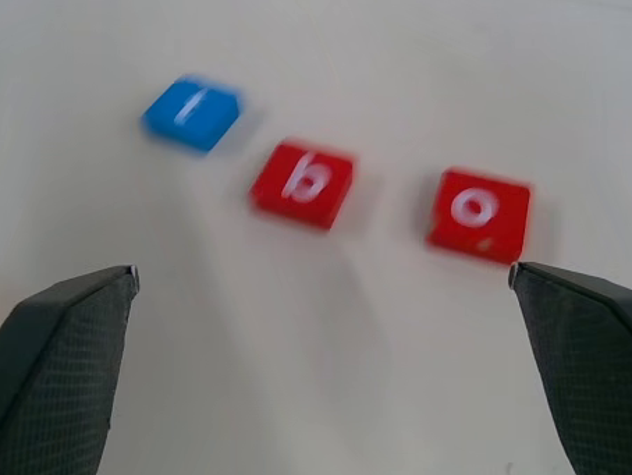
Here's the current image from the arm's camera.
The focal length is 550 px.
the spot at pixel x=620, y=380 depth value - 72 mm.
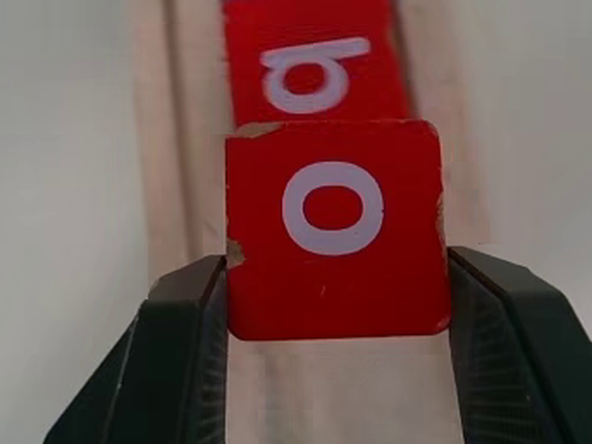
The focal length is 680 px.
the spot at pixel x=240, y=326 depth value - 94 mm.
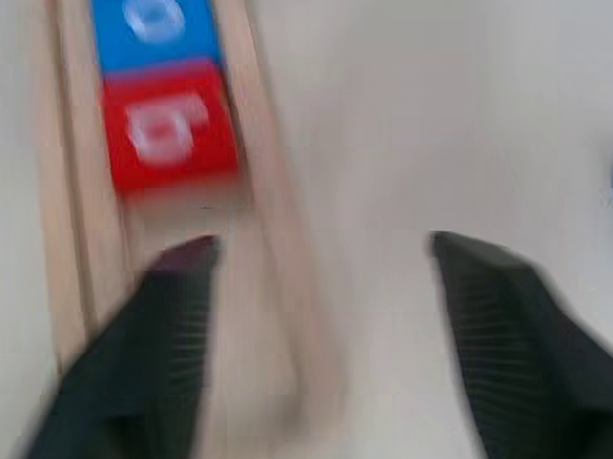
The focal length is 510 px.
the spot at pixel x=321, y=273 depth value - 132 mm.
